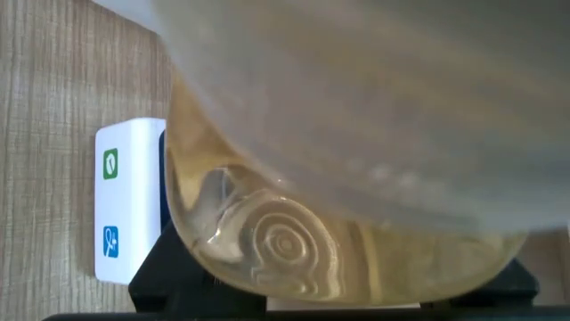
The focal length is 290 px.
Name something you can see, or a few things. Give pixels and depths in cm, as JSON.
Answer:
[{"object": "scanner", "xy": [125, 214], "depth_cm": 16.2}]

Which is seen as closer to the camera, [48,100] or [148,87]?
[48,100]

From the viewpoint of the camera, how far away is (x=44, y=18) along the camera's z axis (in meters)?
0.173

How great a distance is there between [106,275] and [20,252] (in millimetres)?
43

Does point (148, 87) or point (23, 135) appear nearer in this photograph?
point (23, 135)

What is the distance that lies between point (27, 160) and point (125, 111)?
0.064 meters

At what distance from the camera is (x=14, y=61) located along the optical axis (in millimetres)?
159

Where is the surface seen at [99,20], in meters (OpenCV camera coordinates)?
(-0.126, -0.093, 0.197)

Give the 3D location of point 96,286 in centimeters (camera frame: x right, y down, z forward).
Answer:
(-11.5, 8.0, 17.5)

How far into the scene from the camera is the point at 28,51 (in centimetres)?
16.5

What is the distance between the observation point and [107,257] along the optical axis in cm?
16.7

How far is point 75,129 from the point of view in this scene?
0.177 m

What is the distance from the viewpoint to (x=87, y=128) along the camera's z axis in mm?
183

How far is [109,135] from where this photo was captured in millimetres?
177

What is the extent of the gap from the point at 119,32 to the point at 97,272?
0.533ft

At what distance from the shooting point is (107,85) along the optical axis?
19.6 cm

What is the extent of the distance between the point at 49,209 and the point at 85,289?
2.03 inches
